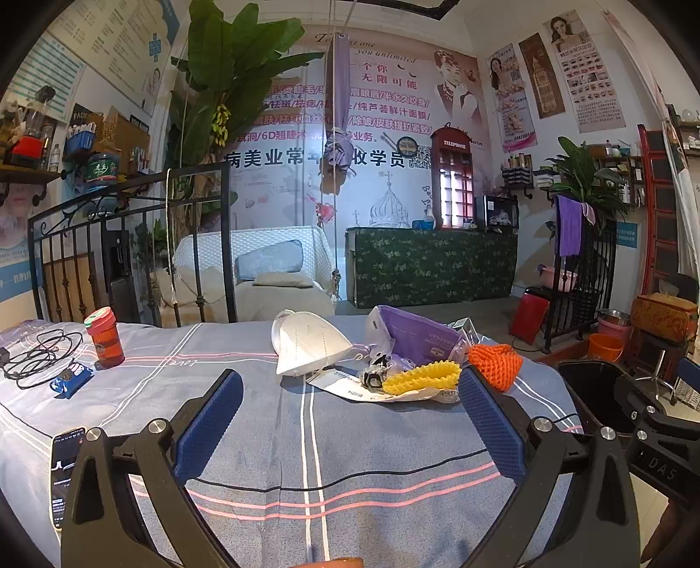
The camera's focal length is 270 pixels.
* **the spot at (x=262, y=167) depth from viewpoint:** 2.32 m
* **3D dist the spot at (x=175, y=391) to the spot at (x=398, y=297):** 2.18 m
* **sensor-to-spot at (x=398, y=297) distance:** 2.39 m
